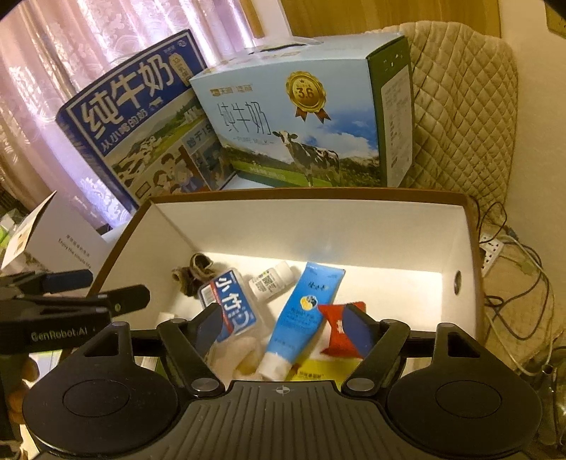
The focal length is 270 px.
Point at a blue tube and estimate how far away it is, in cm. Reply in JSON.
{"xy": [304, 314], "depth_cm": 26.1}
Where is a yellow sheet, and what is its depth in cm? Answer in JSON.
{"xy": [314, 371], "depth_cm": 22.9}
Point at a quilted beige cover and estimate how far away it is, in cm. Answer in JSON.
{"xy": [463, 116], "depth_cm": 39.7}
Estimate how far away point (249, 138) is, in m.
0.352
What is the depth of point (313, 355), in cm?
24.1
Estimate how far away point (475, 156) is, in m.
0.457
